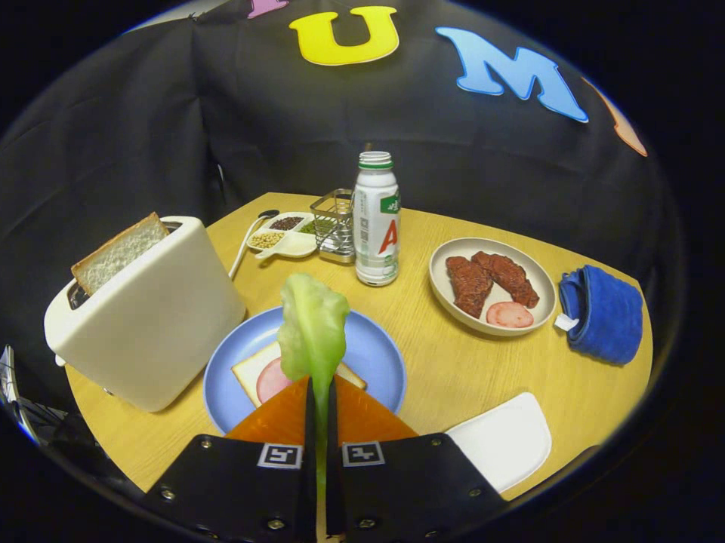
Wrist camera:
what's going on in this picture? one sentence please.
a gripper is holding a piece of lettuce over a blue plate with bread and a pink slice on it, on a wooden table with a white toaster, a bottle, a bowl of meat and a folded blue cloth.
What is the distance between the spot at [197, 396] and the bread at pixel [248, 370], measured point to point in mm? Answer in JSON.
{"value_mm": 94}
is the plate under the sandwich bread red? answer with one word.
no
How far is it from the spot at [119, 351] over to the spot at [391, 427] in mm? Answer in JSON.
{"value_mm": 225}
